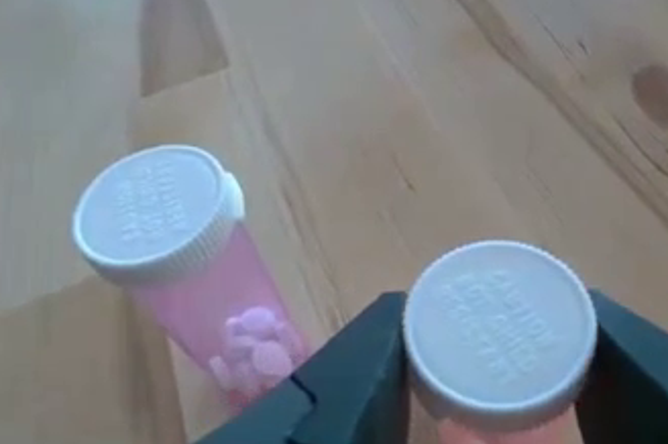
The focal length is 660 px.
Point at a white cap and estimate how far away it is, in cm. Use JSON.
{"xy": [499, 322], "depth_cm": 8.8}
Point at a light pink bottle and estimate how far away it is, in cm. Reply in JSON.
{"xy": [161, 237], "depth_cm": 10.5}
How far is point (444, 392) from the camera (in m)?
0.08
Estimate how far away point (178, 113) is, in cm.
21.7
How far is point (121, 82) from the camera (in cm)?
23.1
